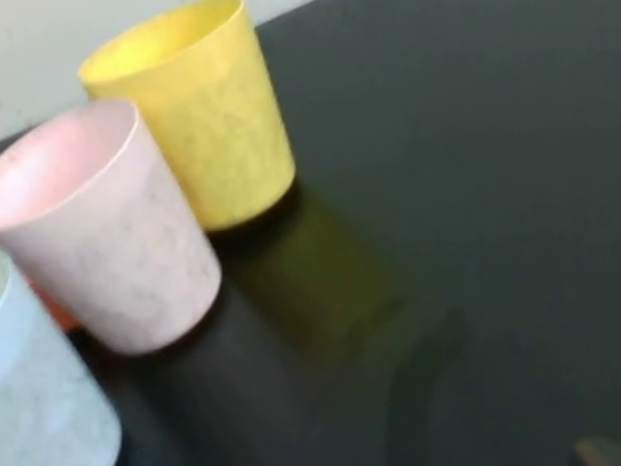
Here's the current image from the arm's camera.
Is the surface at (379, 81) nearer the camera than the surface at (212, 310) is?
no
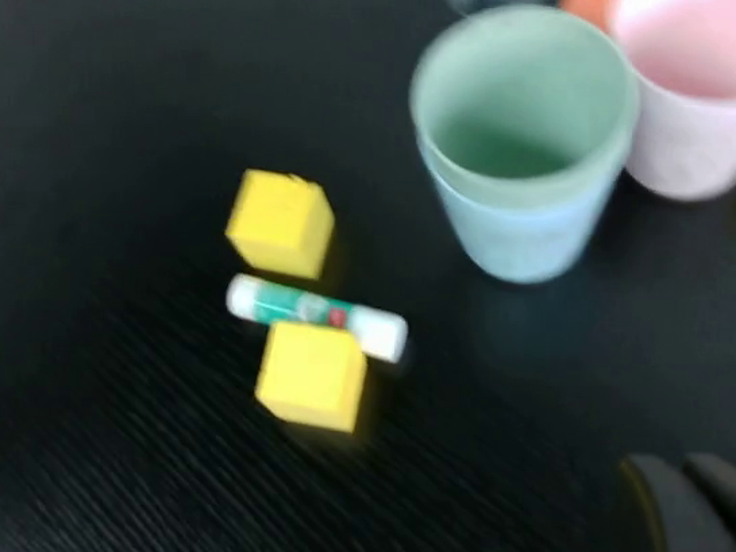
Is the surface at (527, 548) nearer the camera than the surface at (26, 396) is?
yes
